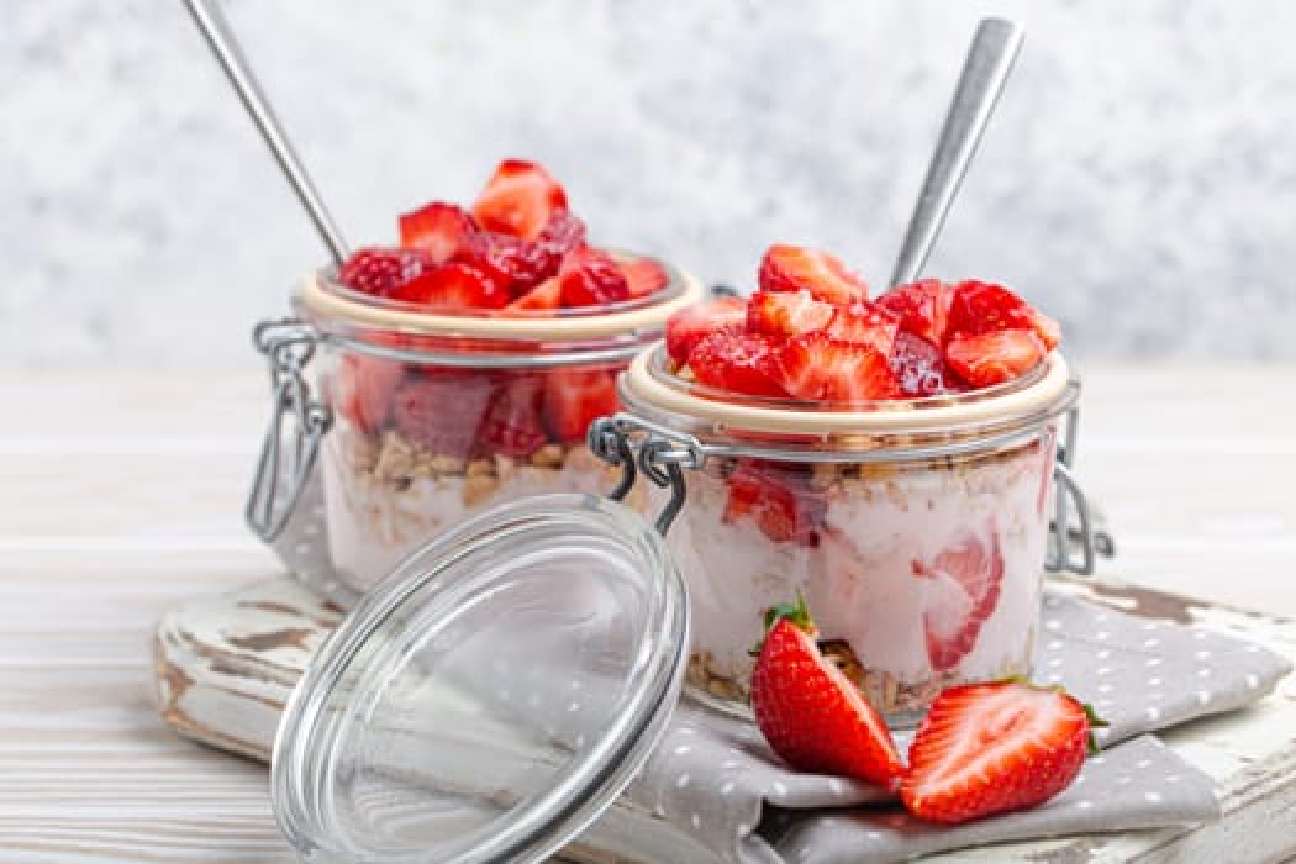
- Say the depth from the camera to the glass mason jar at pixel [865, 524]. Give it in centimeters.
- 70 centimeters
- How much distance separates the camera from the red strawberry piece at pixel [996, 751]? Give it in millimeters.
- 668 millimeters
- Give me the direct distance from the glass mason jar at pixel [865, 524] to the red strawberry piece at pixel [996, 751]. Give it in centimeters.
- 6 centimeters
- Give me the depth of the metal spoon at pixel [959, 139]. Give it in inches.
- 31 inches
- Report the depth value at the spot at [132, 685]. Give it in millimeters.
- 824 millimeters
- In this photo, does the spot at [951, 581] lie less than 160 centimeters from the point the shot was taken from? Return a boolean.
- True
